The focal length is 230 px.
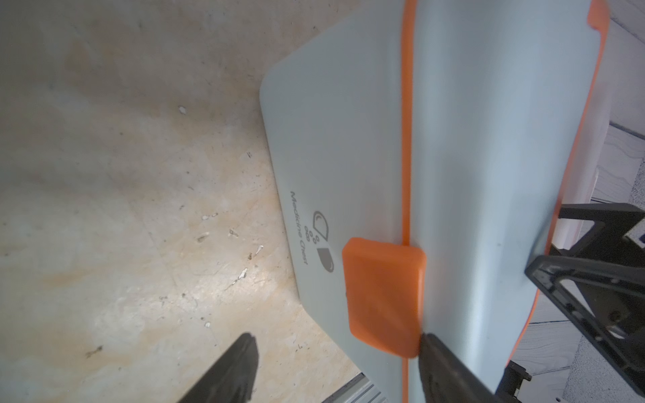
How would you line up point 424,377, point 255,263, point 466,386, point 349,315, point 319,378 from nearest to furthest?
point 466,386, point 424,377, point 349,315, point 255,263, point 319,378

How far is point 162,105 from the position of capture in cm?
13.0

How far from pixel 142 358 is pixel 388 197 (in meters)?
0.189

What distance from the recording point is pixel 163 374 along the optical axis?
0.160 m

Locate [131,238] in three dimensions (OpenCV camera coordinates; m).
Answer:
(-0.119, 0.015, 0.135)

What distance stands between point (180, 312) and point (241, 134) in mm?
126

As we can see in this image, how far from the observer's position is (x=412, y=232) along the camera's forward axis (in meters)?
0.087

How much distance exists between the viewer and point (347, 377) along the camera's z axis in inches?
12.09

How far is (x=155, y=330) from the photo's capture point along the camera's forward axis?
152mm

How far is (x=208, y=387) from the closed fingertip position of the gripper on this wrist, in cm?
4.7

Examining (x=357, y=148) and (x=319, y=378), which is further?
(x=319, y=378)

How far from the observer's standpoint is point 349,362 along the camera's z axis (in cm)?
30.0

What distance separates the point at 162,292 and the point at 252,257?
0.061 meters

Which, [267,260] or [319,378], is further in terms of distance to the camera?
[319,378]

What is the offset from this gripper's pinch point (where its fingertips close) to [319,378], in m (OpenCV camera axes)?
(-0.013, 0.135, 0.173)

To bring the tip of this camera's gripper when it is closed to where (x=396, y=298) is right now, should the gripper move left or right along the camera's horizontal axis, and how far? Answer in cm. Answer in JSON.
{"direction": "right", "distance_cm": 2.7}

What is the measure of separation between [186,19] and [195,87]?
33 mm

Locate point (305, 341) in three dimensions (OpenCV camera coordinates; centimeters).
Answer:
(-2.6, 12.9, 24.2)

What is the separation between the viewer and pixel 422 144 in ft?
0.247

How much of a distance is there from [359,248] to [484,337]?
0.209ft

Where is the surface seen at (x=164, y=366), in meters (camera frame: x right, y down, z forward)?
(-0.118, 0.103, 0.160)

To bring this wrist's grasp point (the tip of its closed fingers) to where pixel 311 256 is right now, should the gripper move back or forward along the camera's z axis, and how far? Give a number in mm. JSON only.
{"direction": "forward", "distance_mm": 72}

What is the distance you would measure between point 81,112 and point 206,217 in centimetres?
7.7

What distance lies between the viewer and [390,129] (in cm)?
8.3

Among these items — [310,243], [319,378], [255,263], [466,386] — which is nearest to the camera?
[466,386]

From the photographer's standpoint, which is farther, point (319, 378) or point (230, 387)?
point (319, 378)

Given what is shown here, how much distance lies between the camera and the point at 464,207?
0.074m
